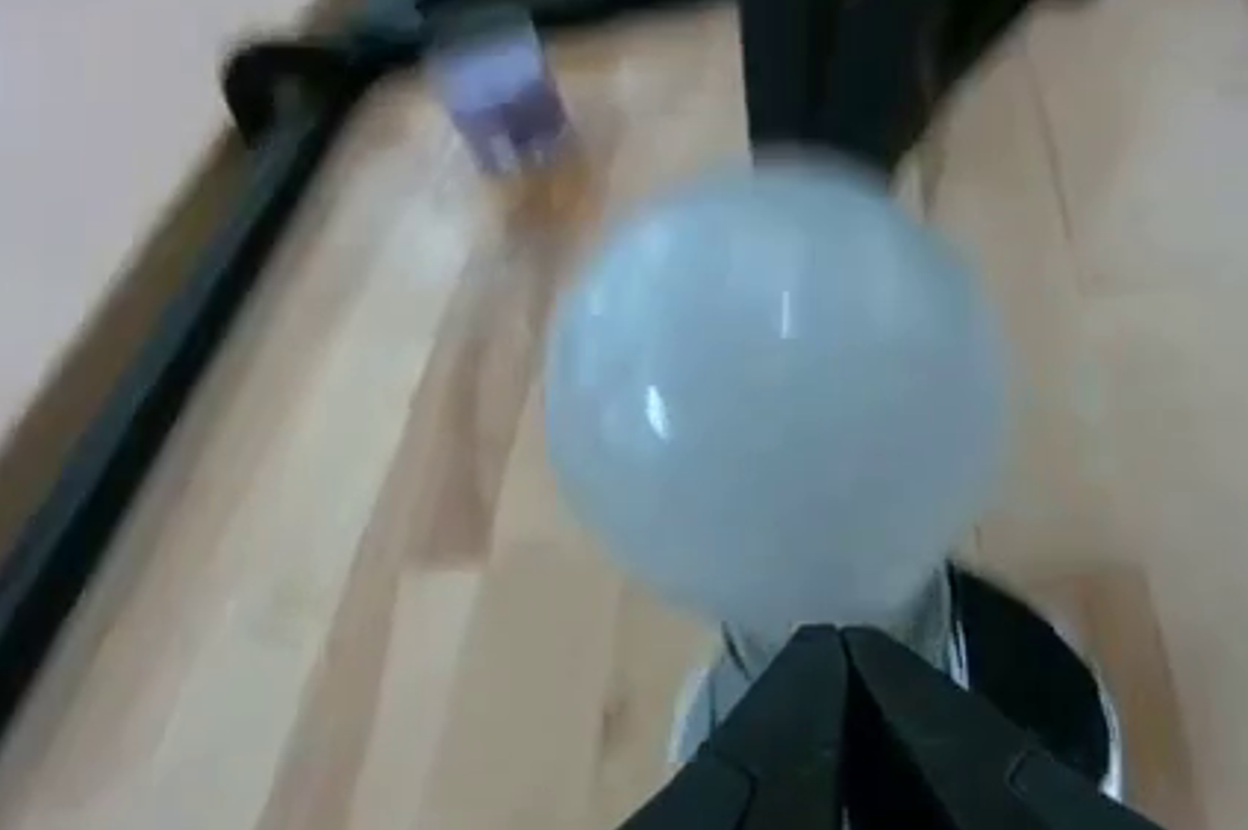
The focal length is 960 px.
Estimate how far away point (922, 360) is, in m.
0.12
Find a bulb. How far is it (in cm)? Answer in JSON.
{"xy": [775, 375], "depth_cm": 11.3}
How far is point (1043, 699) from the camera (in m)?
0.20
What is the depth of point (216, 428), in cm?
35.5
